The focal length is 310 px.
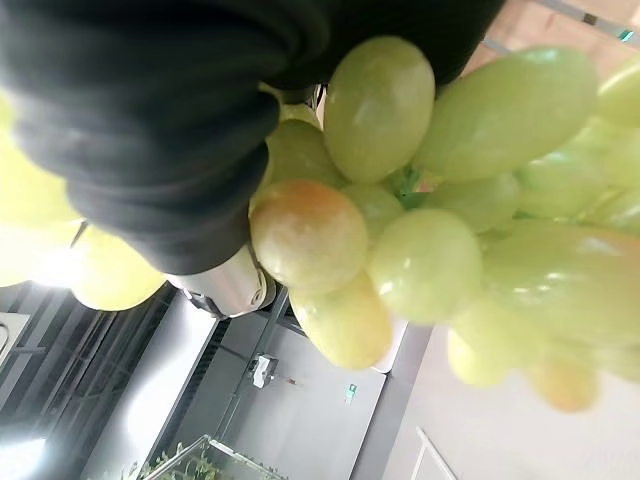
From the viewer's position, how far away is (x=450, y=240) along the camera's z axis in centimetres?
7.1

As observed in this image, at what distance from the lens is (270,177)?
87mm

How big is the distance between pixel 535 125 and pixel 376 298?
52 mm

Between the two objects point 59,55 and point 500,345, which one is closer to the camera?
point 59,55

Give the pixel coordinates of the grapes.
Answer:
(401,200)

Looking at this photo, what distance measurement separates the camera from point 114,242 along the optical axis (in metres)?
0.100

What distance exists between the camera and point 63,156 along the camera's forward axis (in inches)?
1.99

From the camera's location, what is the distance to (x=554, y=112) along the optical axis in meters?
0.061

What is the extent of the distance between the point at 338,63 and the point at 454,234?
4.8 centimetres

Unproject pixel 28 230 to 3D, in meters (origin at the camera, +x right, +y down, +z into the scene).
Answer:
(-0.078, -0.007, 0.089)

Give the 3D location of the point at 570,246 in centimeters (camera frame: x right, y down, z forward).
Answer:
(5.7, -0.2, 6.8)

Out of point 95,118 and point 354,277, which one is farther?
point 354,277

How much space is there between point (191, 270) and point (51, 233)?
5.5 cm

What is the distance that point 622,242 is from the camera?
0.214ft

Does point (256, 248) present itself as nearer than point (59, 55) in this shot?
No

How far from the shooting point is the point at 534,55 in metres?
0.061

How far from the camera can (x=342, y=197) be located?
75 millimetres

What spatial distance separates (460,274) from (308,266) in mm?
34
